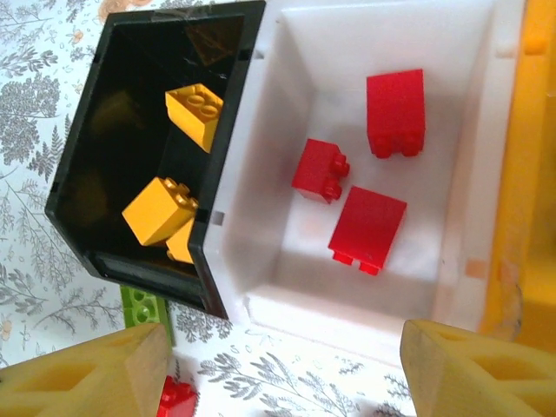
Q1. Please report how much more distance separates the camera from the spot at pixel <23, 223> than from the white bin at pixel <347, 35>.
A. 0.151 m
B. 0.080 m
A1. A

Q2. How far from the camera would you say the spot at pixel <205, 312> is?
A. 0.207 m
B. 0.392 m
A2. A

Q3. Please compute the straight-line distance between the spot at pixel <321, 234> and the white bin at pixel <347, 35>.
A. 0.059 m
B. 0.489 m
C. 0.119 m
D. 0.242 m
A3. C

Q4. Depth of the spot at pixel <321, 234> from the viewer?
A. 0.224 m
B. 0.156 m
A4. A

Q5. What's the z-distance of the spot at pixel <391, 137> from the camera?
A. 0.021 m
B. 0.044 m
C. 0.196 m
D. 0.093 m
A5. C

